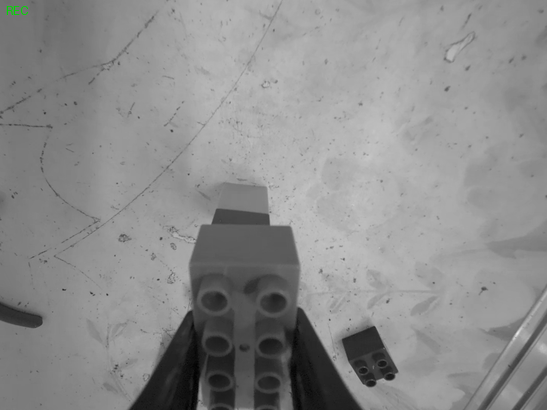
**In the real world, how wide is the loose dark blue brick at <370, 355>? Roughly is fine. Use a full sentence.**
The span of the loose dark blue brick at <370, 355> from edge to edge is 3 cm.

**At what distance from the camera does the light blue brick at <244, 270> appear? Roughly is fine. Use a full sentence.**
In this image, the depth of the light blue brick at <244, 270> is roughly 7 cm.

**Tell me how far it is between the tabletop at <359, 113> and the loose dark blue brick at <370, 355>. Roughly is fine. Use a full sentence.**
distance from the tabletop at <359, 113> to the loose dark blue brick at <370, 355> is roughly 18 cm

